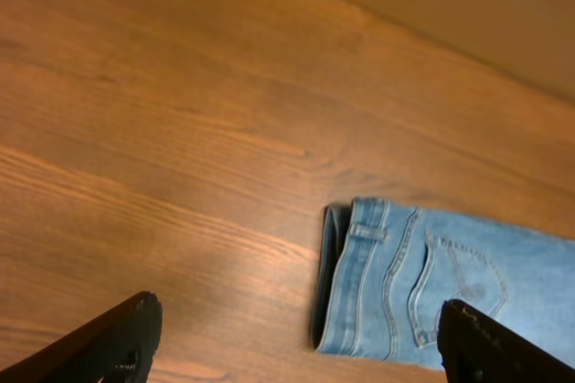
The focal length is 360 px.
**Question:** what sideways move puts the gripper in line with the jeans at column 410, row 257?
**Answer:** 0.138 m right

**Question:** The jeans at column 410, row 257 — depth?
**Answer:** 0.462 m

